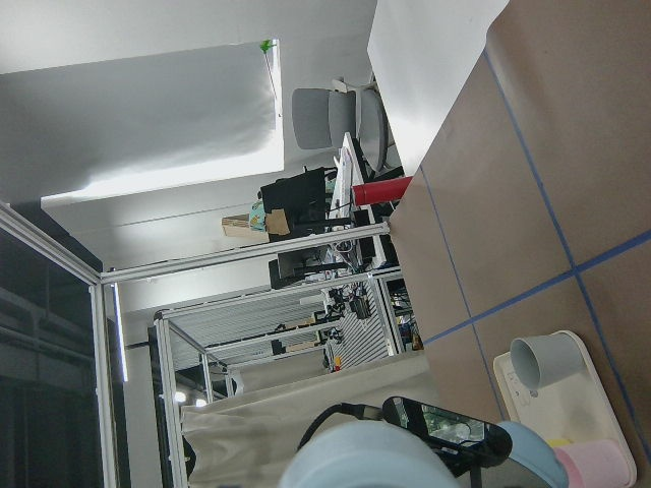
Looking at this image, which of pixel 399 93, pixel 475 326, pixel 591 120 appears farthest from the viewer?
pixel 399 93

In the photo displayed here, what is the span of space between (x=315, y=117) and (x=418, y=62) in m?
1.949

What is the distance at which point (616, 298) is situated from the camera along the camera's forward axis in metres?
0.603

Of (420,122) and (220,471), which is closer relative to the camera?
(420,122)

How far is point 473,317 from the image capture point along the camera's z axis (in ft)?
3.409

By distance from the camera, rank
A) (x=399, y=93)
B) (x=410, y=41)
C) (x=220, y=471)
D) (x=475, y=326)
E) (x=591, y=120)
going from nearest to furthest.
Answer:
(x=591, y=120) < (x=475, y=326) < (x=410, y=41) < (x=399, y=93) < (x=220, y=471)

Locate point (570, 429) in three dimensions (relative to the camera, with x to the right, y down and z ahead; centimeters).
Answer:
(39.1, 30.1, 75.4)

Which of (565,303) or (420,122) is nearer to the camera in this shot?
(565,303)

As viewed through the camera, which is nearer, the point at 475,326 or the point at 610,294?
the point at 610,294

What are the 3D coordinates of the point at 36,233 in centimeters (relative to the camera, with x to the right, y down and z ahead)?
(-64.7, -2.0, 104.6)

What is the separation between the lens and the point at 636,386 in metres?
0.598

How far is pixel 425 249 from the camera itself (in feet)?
4.112

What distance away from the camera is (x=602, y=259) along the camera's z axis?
0.615m

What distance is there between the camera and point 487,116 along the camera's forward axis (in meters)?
0.828

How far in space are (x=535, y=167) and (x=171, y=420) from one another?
64.75 inches

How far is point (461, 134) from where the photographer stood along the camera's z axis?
0.933 m

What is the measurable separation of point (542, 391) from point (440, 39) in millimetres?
844

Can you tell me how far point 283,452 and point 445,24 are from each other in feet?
5.256

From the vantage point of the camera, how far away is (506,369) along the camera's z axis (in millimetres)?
927

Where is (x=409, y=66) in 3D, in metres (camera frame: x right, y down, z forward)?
(0.244, -0.520, 1.389)

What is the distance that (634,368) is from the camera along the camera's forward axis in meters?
0.596

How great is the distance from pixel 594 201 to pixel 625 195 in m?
0.052

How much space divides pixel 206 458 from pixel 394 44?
1636mm
